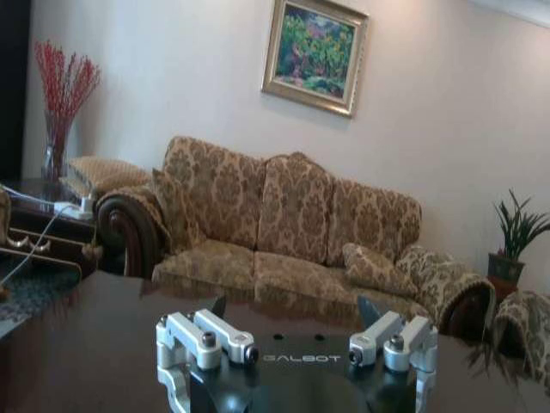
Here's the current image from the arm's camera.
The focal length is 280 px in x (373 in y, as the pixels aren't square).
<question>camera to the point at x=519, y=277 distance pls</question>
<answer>238.7 cm</answer>
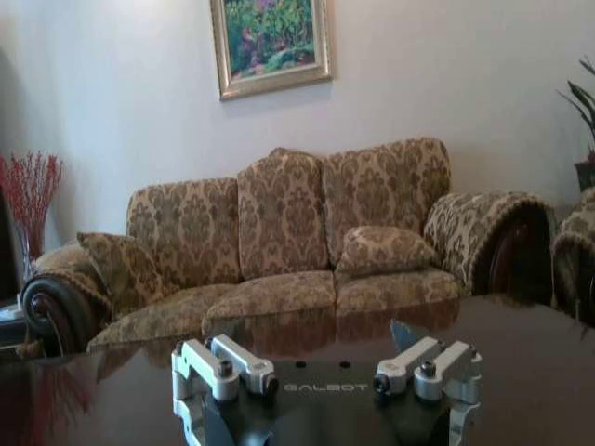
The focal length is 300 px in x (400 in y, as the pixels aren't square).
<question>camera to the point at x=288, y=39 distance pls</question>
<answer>206.3 cm</answer>
